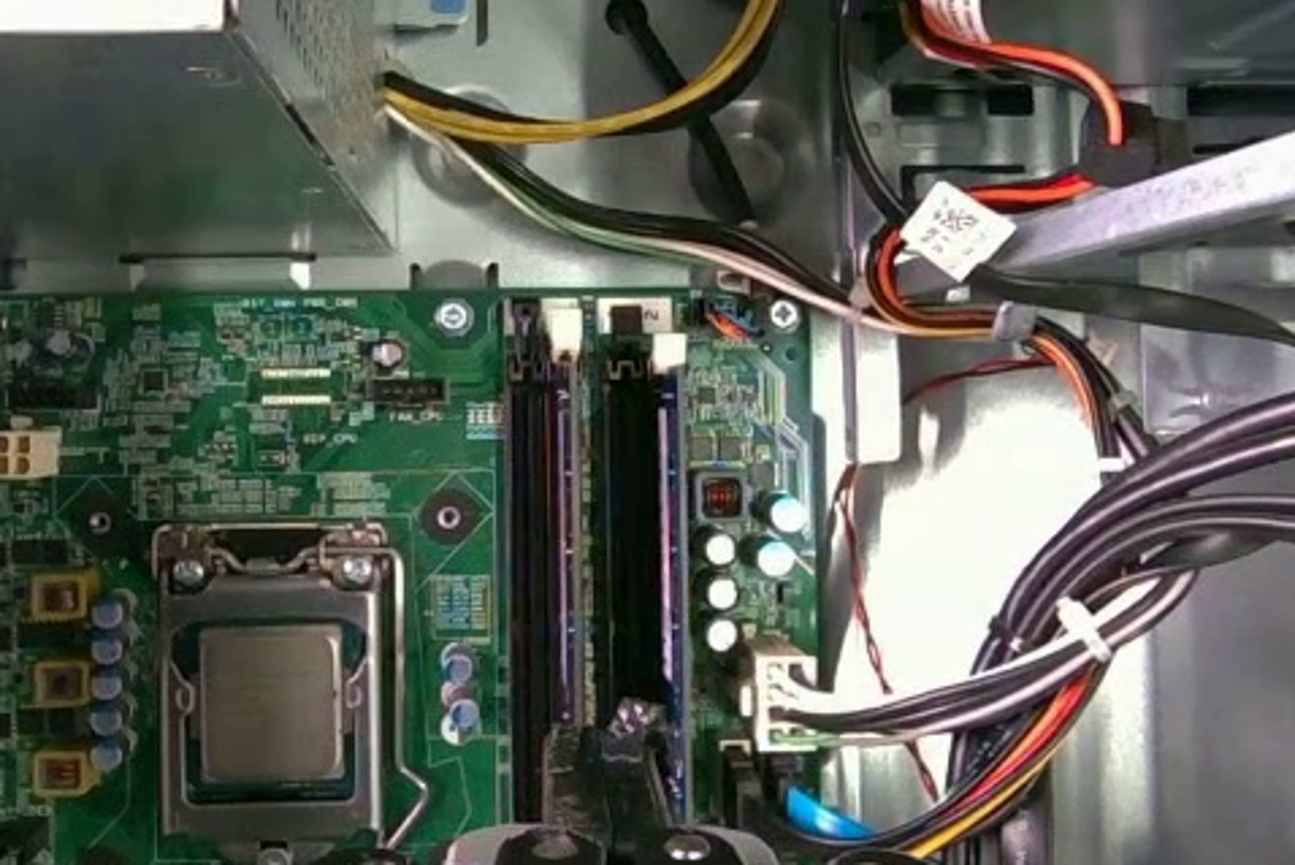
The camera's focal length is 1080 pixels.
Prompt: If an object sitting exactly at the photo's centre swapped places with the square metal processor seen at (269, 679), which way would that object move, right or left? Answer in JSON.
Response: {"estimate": "left"}

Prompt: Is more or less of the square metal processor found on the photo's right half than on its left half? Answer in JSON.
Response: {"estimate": "less"}

